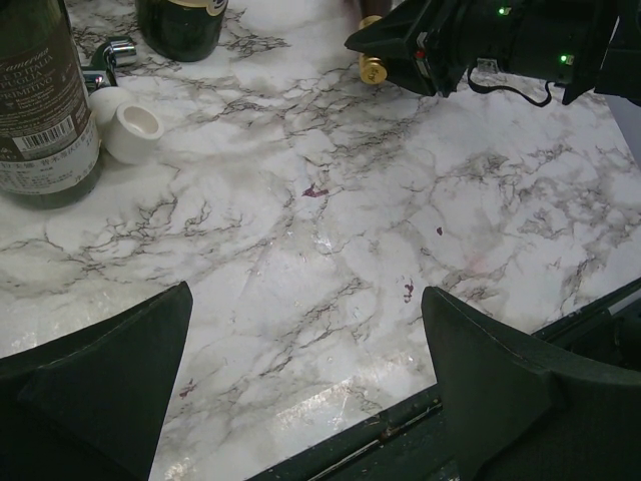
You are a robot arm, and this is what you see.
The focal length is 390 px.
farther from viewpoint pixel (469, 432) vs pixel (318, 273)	pixel (318, 273)
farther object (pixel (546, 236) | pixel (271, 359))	pixel (546, 236)
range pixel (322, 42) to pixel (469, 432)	43.7 cm
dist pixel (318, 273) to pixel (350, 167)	11.9 cm
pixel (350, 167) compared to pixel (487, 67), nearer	pixel (487, 67)
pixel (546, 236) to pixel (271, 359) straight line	38.3 cm
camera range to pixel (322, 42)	43.9 cm
